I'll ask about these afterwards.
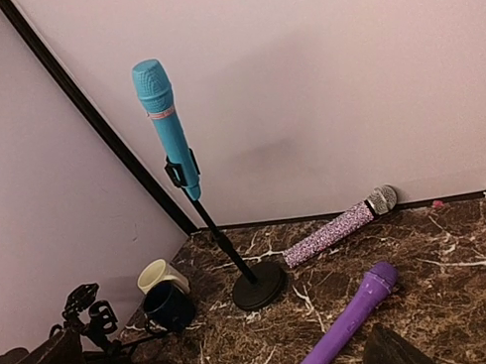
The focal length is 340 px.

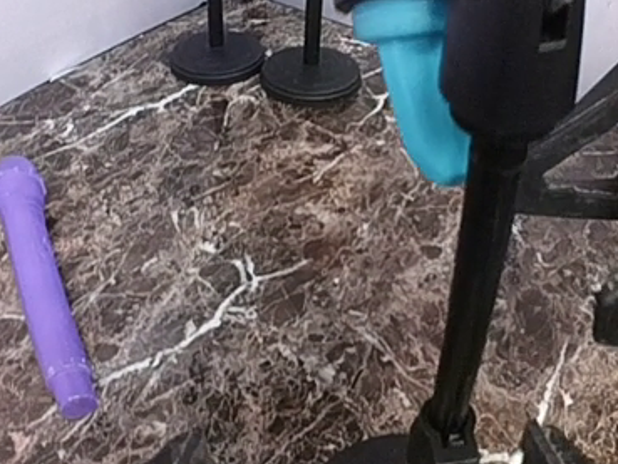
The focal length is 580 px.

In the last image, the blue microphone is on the right.
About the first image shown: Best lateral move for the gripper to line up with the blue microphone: left.
